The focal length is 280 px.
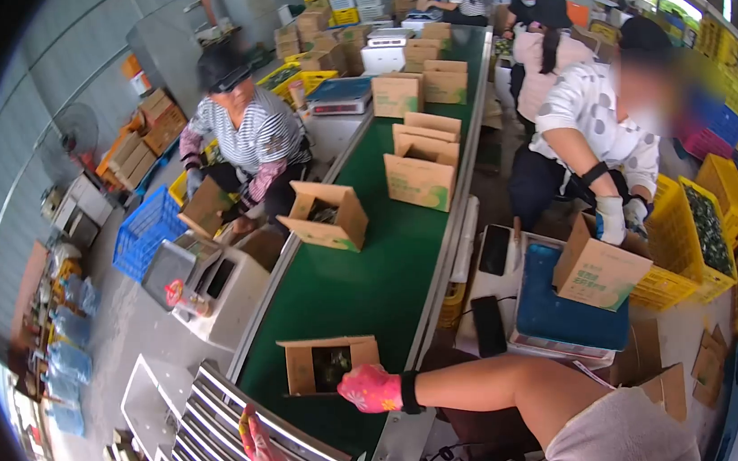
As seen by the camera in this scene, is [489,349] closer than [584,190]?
No

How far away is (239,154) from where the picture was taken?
1008 millimetres

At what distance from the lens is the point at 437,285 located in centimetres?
67.4

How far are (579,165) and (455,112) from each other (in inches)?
34.58

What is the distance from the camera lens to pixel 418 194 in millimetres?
781

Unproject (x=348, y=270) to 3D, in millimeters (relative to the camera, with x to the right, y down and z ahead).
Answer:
(-65, 123, 840)

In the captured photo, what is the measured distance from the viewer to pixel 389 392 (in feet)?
1.155

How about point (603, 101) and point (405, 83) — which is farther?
point (405, 83)

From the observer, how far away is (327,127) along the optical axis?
5.017ft

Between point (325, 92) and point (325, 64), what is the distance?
0.839m

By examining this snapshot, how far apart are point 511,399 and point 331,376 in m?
0.362

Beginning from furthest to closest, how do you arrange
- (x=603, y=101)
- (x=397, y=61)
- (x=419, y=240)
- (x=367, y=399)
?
(x=397, y=61)
(x=419, y=240)
(x=603, y=101)
(x=367, y=399)

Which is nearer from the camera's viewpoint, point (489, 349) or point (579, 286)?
point (579, 286)

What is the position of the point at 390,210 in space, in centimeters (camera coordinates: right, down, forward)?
(6.8, -6.5, 88.1)

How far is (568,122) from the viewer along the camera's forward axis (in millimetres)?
464

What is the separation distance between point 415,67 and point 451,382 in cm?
160.4

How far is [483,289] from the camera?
72.9cm

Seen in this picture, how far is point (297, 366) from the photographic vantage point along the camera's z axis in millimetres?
491

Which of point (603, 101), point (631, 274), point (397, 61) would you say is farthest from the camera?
point (397, 61)

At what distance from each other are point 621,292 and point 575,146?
35.9cm

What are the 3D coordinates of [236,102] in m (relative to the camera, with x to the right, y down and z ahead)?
(-0.449, -0.427, 0.772)

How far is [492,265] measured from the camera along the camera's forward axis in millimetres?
1183

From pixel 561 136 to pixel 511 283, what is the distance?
438 millimetres
